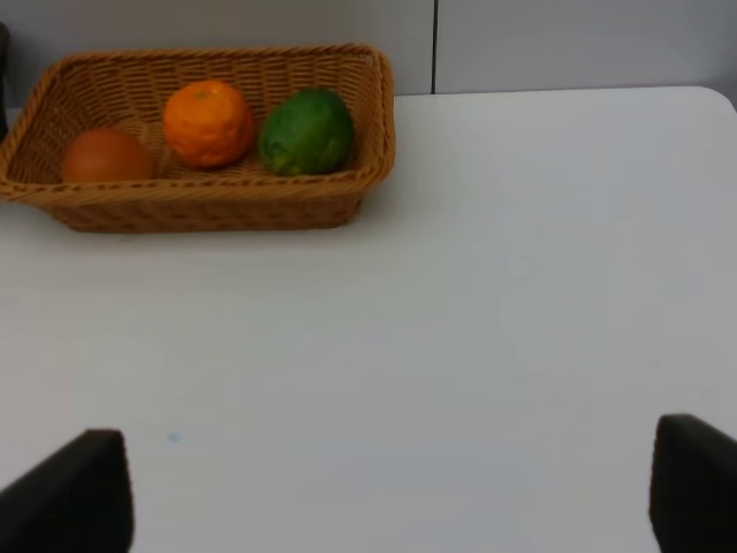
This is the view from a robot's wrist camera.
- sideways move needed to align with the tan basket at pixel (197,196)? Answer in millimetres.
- 110mm to the left
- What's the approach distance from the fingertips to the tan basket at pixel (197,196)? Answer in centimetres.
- 36.9cm
